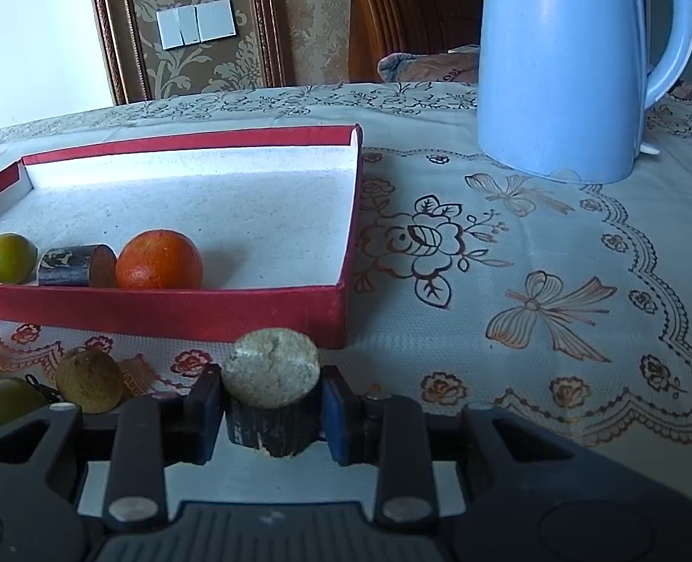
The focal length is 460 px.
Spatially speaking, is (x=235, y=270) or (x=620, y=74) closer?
(x=235, y=270)

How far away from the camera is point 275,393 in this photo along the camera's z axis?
0.412ft

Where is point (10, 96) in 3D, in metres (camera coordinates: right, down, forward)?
(-0.706, -0.400, 0.751)

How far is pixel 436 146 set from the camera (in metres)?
0.39

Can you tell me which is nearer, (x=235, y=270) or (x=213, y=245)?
(x=235, y=270)

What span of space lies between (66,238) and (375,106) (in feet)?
1.17

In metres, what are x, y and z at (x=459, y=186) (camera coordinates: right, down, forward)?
(0.081, -0.065, 0.319)

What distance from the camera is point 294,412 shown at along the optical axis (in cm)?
12.6

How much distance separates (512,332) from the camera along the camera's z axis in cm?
19.8

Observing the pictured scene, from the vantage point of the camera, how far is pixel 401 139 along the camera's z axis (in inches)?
15.82

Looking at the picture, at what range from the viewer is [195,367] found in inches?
7.48

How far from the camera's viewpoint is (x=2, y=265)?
225 millimetres

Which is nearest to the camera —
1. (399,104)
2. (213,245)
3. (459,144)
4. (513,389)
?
(513,389)

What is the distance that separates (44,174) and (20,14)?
0.68m

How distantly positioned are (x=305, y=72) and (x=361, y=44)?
168 millimetres

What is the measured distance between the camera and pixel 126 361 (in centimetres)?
19.2

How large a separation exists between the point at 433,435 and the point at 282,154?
0.938 ft

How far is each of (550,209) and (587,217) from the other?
26mm

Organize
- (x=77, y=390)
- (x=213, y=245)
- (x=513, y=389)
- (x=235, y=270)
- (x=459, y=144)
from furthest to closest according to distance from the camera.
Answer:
(x=459, y=144) → (x=213, y=245) → (x=235, y=270) → (x=513, y=389) → (x=77, y=390)

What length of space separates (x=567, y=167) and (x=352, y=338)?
237 mm

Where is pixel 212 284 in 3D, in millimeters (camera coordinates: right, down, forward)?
(-69, 2, 235)

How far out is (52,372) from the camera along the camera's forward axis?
18.4 cm

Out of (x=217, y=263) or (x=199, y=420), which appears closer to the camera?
(x=199, y=420)
